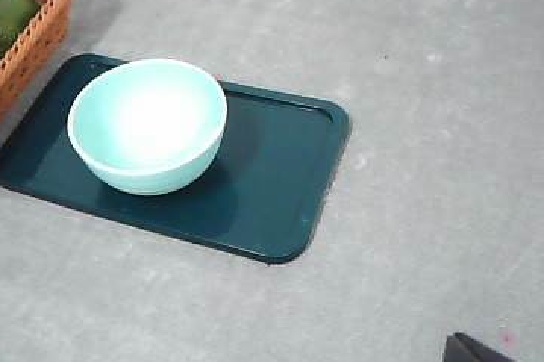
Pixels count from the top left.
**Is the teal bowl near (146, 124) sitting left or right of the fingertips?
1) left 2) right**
1

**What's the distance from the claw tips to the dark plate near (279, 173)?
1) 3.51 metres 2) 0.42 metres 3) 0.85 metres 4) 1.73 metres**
2

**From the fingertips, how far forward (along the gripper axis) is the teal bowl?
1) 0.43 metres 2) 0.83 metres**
1

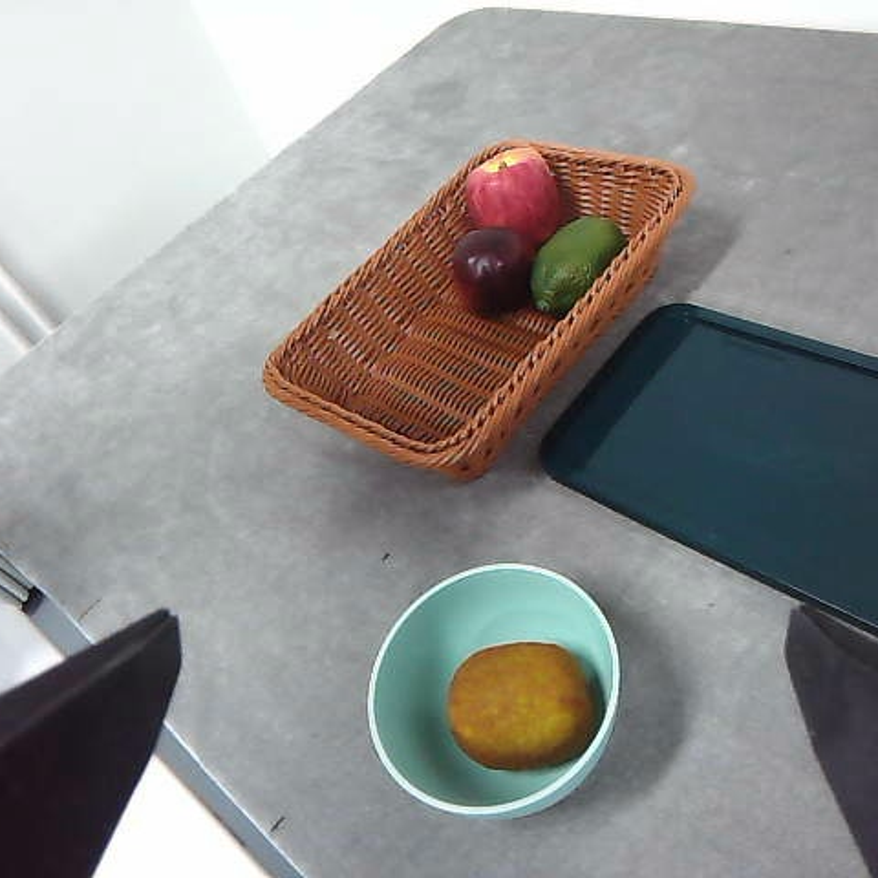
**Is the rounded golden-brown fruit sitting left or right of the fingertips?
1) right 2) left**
1

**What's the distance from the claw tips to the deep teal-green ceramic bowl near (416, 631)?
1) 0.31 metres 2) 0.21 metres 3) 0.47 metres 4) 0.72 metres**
1

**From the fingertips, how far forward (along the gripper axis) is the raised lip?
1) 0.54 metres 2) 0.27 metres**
2

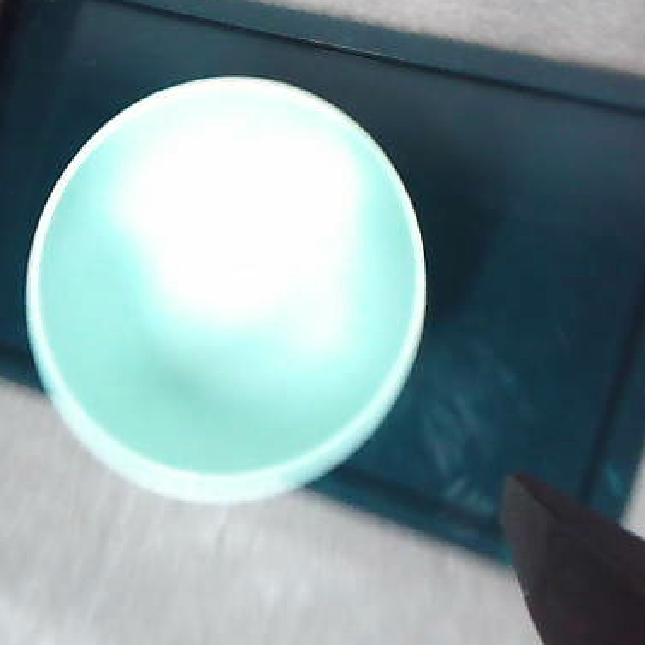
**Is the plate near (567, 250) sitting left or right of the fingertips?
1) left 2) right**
2

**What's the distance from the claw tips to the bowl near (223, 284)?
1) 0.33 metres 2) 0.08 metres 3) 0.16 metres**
3

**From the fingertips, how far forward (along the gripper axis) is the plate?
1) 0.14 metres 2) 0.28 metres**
1

